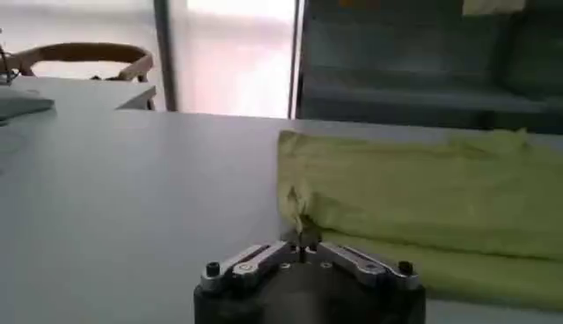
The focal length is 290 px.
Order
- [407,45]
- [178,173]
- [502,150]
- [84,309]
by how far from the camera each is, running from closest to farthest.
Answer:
[84,309]
[178,173]
[502,150]
[407,45]

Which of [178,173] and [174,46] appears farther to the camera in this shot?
[174,46]

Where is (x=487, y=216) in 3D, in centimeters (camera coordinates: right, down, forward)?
(21.1, 5.2, 29.6)

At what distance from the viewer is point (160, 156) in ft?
1.23

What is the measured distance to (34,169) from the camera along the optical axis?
0.33m

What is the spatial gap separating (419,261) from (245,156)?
24.0 cm

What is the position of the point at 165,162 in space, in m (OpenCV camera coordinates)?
(-0.145, -0.004, 0.361)

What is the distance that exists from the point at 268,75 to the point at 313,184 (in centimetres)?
134.0

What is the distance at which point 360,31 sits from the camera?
4.182ft

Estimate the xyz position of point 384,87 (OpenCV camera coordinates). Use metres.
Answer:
(0.385, -0.293, 1.090)

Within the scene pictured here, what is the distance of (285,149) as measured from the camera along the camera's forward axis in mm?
411

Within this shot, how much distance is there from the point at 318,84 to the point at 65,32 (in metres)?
1.44

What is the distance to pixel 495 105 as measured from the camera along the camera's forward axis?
1.04 m

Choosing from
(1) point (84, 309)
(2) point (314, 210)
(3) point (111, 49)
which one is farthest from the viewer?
(3) point (111, 49)

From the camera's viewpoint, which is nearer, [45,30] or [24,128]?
[24,128]

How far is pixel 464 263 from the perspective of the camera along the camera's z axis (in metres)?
0.24

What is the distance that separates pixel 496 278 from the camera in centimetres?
22.3

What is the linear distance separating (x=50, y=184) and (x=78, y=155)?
0.229ft

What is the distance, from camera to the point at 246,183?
12.93 inches

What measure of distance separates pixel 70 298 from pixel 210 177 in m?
0.17

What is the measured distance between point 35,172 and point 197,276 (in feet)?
0.83

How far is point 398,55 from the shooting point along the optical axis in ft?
4.33

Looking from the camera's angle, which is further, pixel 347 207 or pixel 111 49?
pixel 111 49
